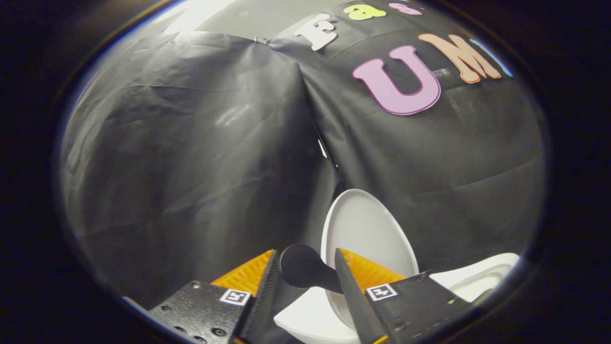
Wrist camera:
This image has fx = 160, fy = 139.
distance camera to the surface at (436, 228): 374 millimeters
Euclidean the surface at (205, 106)–the surface at (262, 218): 433 millimeters
camera-nearest of the surface at (196, 137) and the surface at (359, 92): The surface at (196, 137)
the surface at (302, 134) distance from lens: 578 millimeters
deeper of the surface at (288, 173) and the surface at (262, 218): The surface at (288, 173)
true distance the surface at (436, 228) to the surface at (196, 137): 801 millimeters
the surface at (205, 106) depth: 413 millimeters
